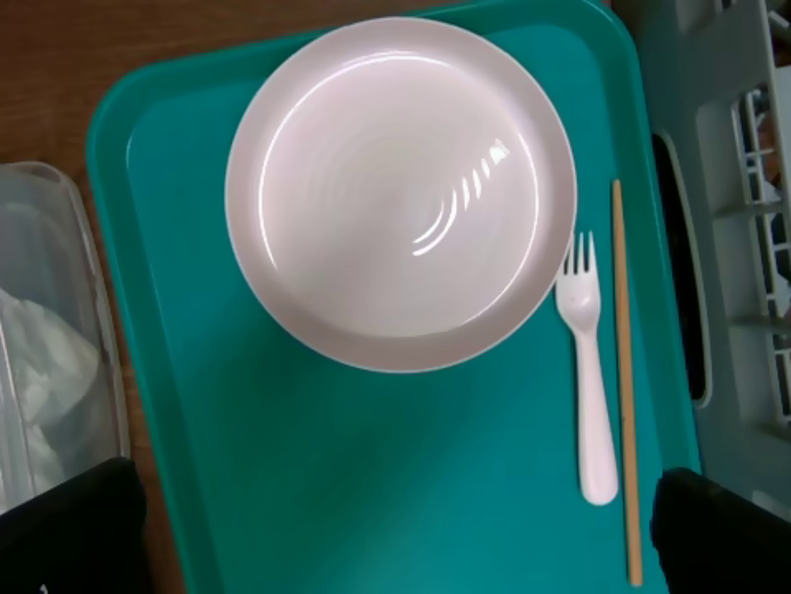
closest to fingertips? the teal tray near <360, 480> / the thin wooden stick near <631, 492>
=> closer: the teal tray
Along the gripper frame's vertical axis, how far is the white plate near <401, 167> from where the gripper points?
=> Shift 7 mm up to line up.
Going 400 mm along the direction the fingers point: short of the white plate near <401, 167> still? True or false?
=> False
Is the fork near <575, 279> further left than the gripper is? True or false?
=> False
